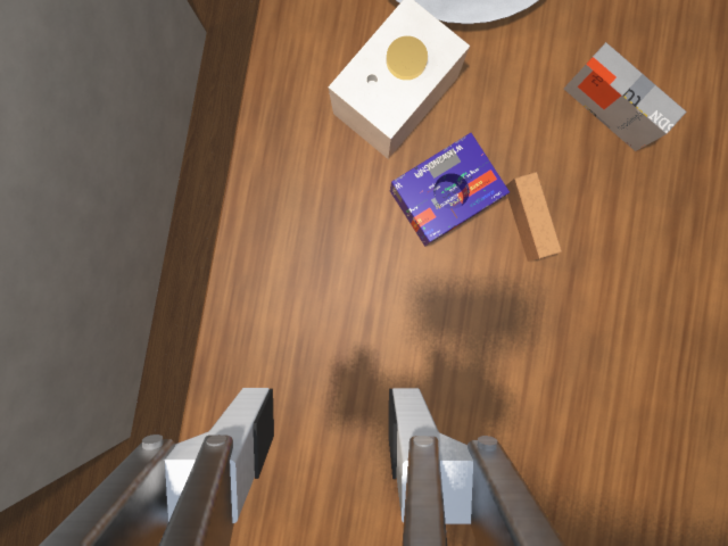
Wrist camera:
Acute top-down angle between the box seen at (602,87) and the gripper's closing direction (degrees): 42 deg
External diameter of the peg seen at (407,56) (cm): 3.2 cm
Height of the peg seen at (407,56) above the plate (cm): 0.7 cm
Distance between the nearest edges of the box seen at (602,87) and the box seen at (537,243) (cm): 8.4 cm
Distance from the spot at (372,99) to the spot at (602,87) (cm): 18.7 cm
